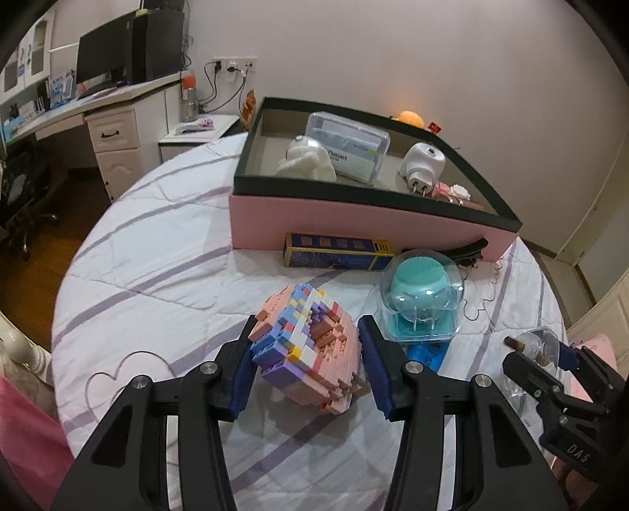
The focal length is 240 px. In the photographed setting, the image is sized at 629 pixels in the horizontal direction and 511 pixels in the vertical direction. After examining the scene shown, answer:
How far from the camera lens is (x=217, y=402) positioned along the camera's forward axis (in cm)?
6.2

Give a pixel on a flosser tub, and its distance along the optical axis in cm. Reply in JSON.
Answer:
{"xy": [350, 145], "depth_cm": 23.6}

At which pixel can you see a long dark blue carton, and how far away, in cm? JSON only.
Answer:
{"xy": [337, 255], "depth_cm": 16.6}

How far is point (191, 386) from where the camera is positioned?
6.3cm

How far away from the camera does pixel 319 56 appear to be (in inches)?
35.27

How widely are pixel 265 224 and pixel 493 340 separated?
20.5cm

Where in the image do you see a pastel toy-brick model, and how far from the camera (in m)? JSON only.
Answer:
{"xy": [302, 334], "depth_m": 0.088}

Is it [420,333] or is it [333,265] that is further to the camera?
[333,265]

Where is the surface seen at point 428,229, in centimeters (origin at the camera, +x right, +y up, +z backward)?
(9.5, 2.3, -17.4)

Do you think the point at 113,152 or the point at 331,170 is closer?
the point at 331,170

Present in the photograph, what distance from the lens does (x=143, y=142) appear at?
0.754 meters

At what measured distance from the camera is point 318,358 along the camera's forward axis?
8.5cm

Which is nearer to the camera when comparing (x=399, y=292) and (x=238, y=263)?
(x=399, y=292)

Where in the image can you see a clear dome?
(422, 299)

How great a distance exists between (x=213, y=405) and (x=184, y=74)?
140.4 cm

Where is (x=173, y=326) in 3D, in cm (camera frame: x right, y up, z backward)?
(-7.8, -3.9, -12.1)

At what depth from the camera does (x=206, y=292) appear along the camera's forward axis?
14.1cm

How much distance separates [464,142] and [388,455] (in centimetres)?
166.0

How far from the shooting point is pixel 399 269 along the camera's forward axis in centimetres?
15.0

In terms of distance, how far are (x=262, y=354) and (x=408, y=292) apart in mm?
95

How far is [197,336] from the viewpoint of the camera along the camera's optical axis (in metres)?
0.122
